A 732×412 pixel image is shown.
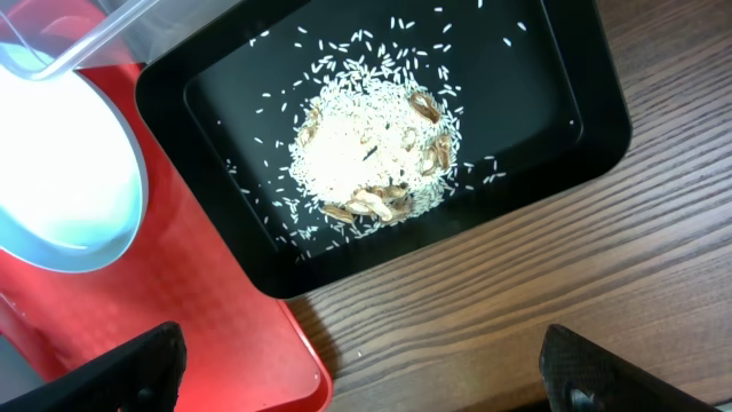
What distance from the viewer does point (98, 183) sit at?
0.31 metres

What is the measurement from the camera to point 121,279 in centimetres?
34.5

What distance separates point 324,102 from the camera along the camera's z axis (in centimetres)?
26.3

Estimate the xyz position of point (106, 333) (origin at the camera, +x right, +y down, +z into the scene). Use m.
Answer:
(-0.259, 0.130, 0.372)

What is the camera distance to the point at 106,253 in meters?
0.32

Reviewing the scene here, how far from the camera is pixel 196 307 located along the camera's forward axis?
345 millimetres

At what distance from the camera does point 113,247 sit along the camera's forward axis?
318mm

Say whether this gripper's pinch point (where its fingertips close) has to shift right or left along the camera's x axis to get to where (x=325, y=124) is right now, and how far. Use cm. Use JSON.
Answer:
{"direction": "left", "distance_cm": 2.6}

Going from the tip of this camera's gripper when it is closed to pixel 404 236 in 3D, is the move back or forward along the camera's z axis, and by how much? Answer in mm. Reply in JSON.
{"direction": "forward", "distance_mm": 185}

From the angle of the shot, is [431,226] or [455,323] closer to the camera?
[431,226]

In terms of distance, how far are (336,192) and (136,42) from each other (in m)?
0.15

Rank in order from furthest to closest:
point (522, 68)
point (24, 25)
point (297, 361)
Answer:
point (297, 361), point (24, 25), point (522, 68)

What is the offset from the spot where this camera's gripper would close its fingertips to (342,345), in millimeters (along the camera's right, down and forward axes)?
(-18, 95, 248)

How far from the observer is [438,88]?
251 mm

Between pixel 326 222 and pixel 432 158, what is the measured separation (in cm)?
9.8

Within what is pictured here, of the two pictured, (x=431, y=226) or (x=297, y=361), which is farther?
(x=297, y=361)

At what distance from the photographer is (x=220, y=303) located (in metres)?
0.34

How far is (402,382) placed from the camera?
350mm

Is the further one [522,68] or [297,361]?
[297,361]

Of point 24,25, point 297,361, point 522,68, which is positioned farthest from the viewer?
point 297,361

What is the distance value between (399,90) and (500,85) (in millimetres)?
67

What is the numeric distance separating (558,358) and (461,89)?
0.655 ft

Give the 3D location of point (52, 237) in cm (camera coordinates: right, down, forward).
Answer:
(-28.3, 2.9, 33.4)

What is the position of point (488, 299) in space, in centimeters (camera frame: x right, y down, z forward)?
(10.5, 7.8, 30.7)

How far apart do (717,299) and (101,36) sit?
435 millimetres

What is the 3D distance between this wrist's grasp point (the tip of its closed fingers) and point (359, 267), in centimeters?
18.3

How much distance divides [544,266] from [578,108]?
0.12 metres
